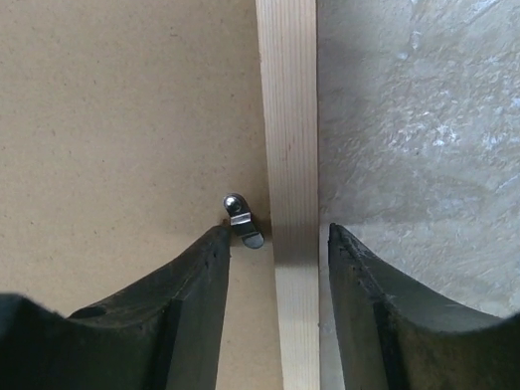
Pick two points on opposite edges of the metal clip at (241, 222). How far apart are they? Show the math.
Physical size ≈ 2.3 cm
Opposite edges: (228, 195), (255, 249)
Apparent size = √((255 - 228)² + (249 - 195)²) = 60 px
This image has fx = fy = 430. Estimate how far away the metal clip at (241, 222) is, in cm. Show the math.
Distance from the camera = focal length · physical size / apparent size = 430 · 2.3 / 60 = 16.5 cm
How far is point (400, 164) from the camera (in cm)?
14.5
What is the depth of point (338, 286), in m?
0.117
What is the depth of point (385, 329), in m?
0.065
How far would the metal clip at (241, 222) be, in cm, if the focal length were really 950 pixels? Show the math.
Distance from the camera = focal length · physical size / apparent size = 950 · 2.3 / 60 = 36.4 cm
